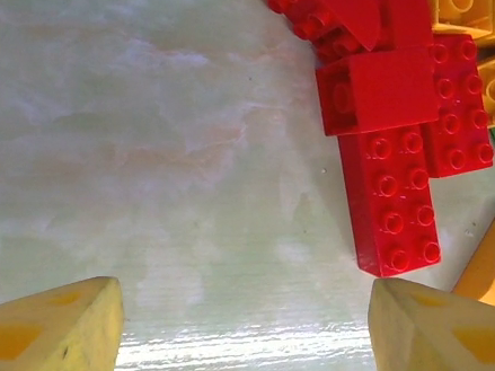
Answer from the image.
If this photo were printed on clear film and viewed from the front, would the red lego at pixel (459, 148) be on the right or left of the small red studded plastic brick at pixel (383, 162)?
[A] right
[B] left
[A]
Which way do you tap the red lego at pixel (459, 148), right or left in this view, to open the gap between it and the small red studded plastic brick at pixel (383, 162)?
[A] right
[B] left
[A]
